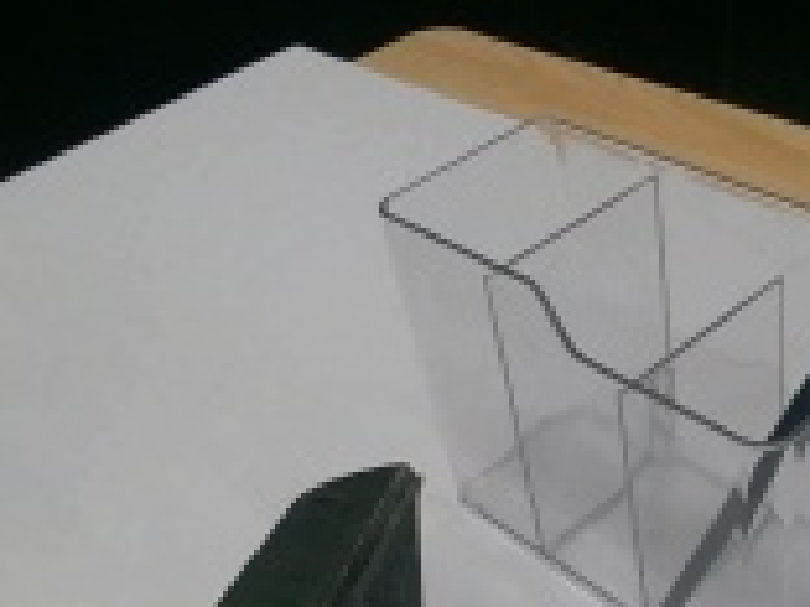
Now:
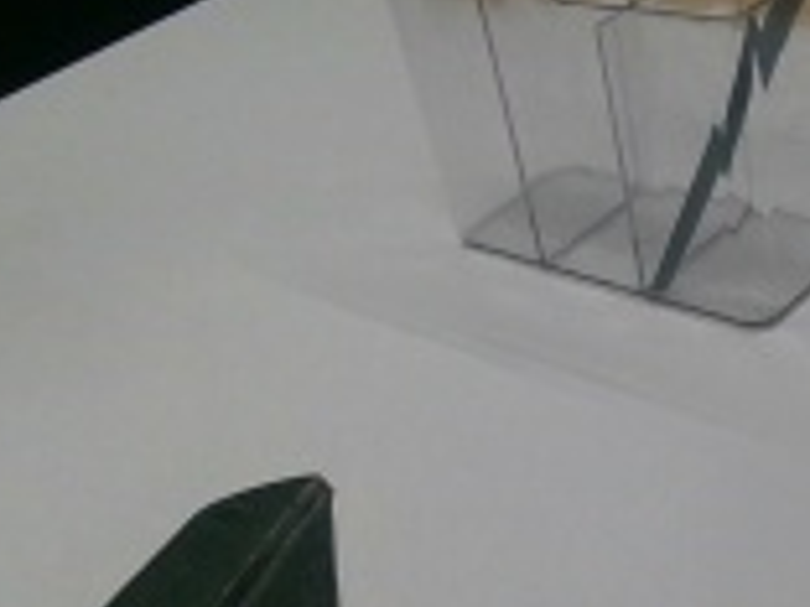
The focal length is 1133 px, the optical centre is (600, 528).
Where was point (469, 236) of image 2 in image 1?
[465, 490]
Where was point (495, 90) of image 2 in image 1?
[506, 397]
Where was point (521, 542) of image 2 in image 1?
out of view
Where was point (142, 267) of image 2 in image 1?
[122, 458]
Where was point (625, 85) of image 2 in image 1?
[644, 456]
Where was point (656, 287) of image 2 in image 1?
out of view
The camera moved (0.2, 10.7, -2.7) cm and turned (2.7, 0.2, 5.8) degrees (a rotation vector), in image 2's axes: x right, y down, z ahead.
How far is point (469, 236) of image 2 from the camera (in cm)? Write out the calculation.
Same point in image 1: (465, 490)
Lens distortion: small
Without the rotation = (465, 490) rotated by (-2.7, -0.2, -5.8) degrees = (461, 557)
Parallax in y = 557 − 236 = 321 px
Pixels from centre = 557 − 528 = 29 px
Depth = (focal length × move down − pixels from centre × move ahead) / parallax = (1133 × 10.7 − 29 × (-2.7)) / 321 = (12123.1 − (-78.3)) / 321 = 12201.4 / 321 = 38.0 cm
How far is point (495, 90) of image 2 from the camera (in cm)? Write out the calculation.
Same point in image 1: (506, 397)
Lens distortion: small
Without the rotation = (506, 397) rotated by (-2.7, -0.2, -5.8) degrees = (492, 461)
Parallax in y = 461 − 90 = 371 px
Pixels from centre = 461 − 528 = -67 px
Depth = (focal length × move down − pixels from centre × move ahead) / parallax = (1133 × 10.7 − (-67) × (-2.7)) / 371 = (12123.1 − 180.9) / 371 = 11942.2 / 371 = 32.2 cm
